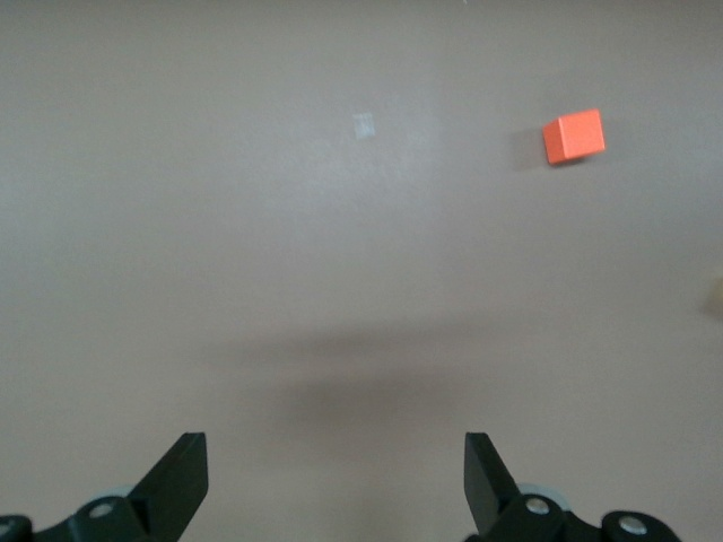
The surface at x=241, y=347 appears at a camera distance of 58 centimeters.
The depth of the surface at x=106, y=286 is 57 centimeters.
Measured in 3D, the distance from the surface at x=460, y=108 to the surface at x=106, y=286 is 51 centimeters.
